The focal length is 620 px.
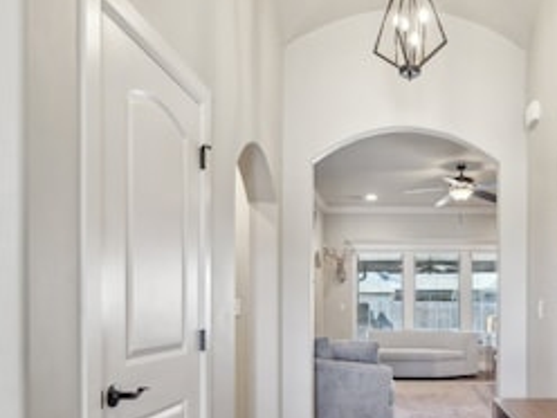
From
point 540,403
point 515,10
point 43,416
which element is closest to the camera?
point 43,416

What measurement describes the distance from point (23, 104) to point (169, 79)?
0.91 m

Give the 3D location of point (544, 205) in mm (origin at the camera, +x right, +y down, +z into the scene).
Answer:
(1681, -35, 3698)

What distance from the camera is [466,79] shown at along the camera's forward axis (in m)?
4.49

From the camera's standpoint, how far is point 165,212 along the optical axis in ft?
7.92

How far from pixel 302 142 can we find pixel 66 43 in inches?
112

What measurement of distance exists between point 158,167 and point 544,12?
2.71 meters

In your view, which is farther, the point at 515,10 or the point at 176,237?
the point at 515,10

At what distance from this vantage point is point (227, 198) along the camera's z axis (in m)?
3.13

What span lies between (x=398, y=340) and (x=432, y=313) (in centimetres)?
107

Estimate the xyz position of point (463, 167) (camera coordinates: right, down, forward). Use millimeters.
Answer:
(2221, -496, 7220)

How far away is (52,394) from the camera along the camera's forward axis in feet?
5.47

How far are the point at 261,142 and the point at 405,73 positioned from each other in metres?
0.99

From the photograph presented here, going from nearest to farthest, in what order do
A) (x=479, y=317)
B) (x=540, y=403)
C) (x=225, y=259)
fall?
(x=540, y=403) < (x=225, y=259) < (x=479, y=317)

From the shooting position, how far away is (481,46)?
4508 millimetres

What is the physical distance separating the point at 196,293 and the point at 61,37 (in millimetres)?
1150

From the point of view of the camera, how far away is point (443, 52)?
180 inches

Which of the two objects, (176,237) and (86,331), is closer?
(86,331)

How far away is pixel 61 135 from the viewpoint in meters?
1.83

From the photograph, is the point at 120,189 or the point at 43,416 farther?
the point at 120,189

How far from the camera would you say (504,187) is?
4294 mm

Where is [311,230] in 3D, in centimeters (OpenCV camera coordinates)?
(26, 16, 444)

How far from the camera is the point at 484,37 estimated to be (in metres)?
4.51
